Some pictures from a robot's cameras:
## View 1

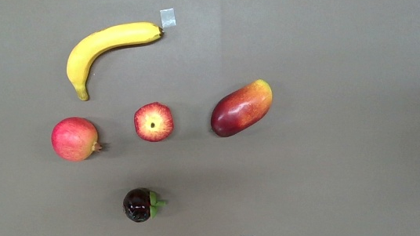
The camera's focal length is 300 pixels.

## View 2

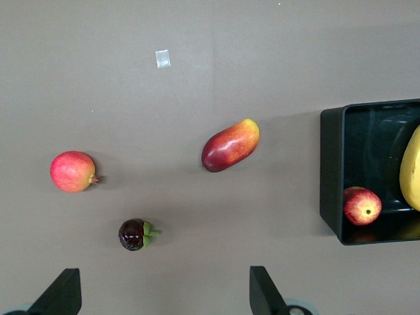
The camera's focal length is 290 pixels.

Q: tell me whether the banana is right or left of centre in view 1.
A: left
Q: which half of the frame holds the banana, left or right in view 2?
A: right
